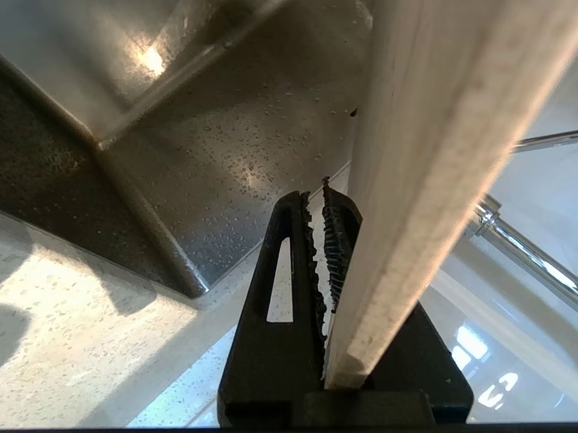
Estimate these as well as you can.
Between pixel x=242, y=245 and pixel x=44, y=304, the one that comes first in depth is pixel x=44, y=304.
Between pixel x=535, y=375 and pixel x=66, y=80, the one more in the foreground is pixel x=66, y=80.
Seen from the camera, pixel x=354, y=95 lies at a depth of 40 cm.
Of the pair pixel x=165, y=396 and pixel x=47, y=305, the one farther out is pixel x=165, y=396.
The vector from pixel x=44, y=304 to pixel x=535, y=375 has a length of 43 cm.
